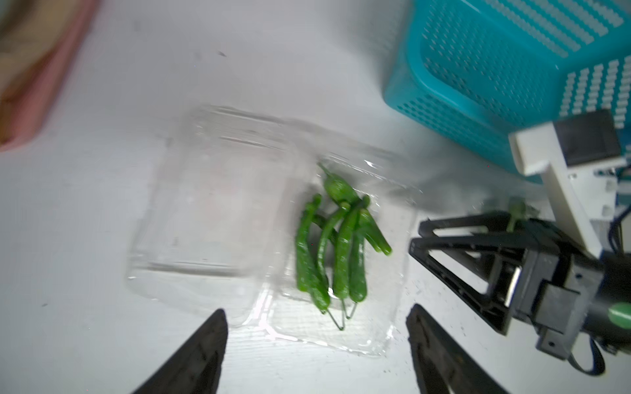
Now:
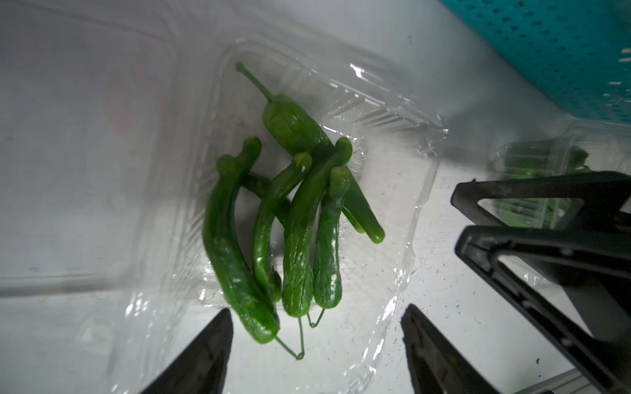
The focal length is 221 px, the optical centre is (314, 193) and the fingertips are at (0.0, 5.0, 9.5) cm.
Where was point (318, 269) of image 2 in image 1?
[352, 274]
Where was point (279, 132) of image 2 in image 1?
[333, 191]
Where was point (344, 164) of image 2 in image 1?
[366, 207]
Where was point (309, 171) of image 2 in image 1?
[347, 212]
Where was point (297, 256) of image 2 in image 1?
[341, 257]
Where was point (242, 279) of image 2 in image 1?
[312, 268]
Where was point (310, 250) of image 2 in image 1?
[347, 258]
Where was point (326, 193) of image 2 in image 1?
[356, 224]
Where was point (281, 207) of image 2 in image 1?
[332, 233]
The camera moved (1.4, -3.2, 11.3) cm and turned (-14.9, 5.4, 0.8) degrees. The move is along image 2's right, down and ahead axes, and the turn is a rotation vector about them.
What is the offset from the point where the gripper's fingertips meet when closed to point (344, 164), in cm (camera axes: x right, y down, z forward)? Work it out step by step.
Match in image 1: (366, 207)
Lens distortion: small, but non-square pixels can throw off triangulation
Estimated depth ≈ 12.6 cm
Right of the camera = (x − centre x) × depth / focal length = (344 − 314) × 12.6 / 221 = 1.7 cm
Down from the camera = (y − centre y) × depth / focal length = (164 − 193) × 12.6 / 221 = -1.7 cm
Offset = (right, down, depth) − fingertips = (1.7, -1.7, 12.6) − (0.0, 5.0, 9.5) = (1.7, -6.7, 3.1) cm
Between the fingers? no
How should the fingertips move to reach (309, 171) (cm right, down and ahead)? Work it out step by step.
Match in image 1: (347, 212)
Lens distortion: small, but non-square pixels can throw off triangulation
Estimated depth ≈ 12.2 cm
Right of the camera = (x − centre x) × depth / focal length = (309 − 314) × 12.2 / 221 = -0.3 cm
Down from the camera = (y − centre y) × depth / focal length = (171 − 193) × 12.2 / 221 = -1.2 cm
Offset = (right, down, depth) − fingertips = (-0.3, -1.2, 12.2) − (0.0, 5.0, 9.5) = (-0.3, -6.2, 2.7) cm
Between the fingers? no
